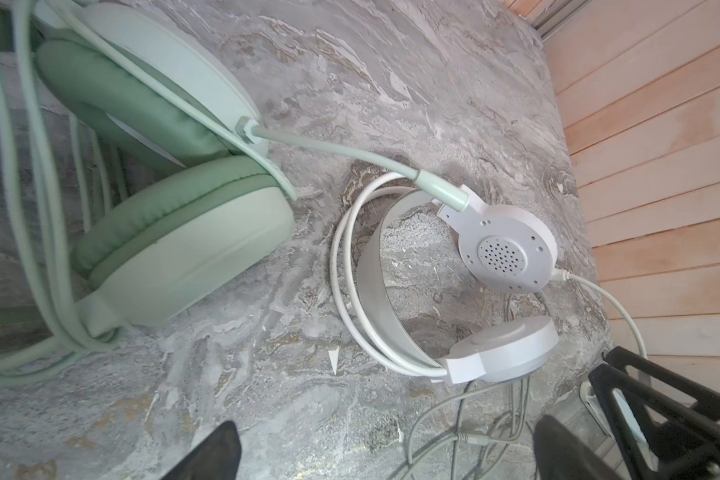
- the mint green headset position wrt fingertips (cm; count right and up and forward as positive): -9.8, 8.7, 8.8
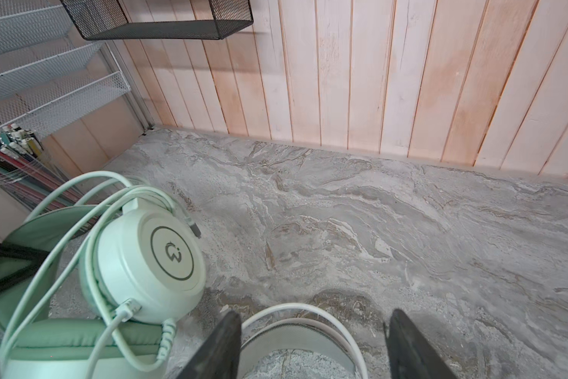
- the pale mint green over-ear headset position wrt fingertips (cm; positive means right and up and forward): -14.8, -8.2, 3.3
